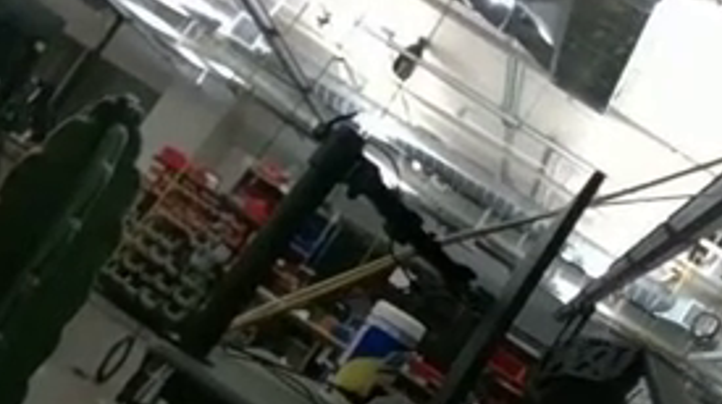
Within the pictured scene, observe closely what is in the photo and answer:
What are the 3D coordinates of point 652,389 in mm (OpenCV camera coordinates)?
(184, 118, 513)

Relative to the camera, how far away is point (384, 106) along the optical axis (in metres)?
4.720

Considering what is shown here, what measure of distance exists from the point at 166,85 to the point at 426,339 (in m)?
3.282

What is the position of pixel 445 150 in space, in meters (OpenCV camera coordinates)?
(0.473, -0.279, 4.704)

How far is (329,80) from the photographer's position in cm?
472.2

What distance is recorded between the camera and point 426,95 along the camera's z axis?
15.305 ft

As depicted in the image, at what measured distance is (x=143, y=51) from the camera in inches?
181.26

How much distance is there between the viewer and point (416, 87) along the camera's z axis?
466.2 centimetres

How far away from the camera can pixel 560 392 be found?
2.101 feet

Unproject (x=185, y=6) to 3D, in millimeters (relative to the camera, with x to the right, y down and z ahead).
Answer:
(-881, -1001, 4685)

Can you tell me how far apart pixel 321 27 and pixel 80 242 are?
437.9cm

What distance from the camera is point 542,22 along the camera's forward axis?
3551 millimetres

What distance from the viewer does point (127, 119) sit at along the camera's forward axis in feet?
1.420

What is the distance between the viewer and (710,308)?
14.000ft
